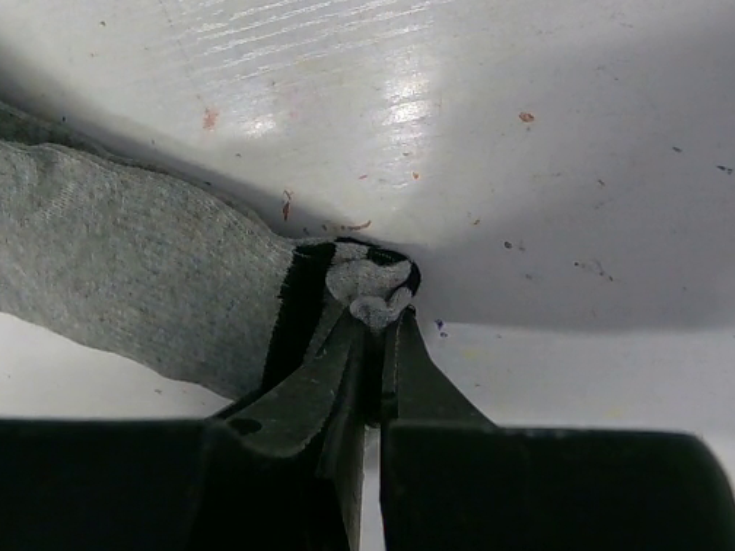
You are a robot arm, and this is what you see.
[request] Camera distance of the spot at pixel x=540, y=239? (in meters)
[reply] about 0.130 meters
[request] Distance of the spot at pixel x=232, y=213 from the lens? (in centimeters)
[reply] about 14.8 centimeters
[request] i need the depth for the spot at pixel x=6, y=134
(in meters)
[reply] about 0.153 meters
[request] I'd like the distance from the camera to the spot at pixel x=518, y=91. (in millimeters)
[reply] about 111 millimeters
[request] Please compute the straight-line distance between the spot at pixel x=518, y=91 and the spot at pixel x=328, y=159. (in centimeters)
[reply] about 4.6 centimeters
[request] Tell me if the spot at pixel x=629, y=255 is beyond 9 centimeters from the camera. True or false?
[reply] true
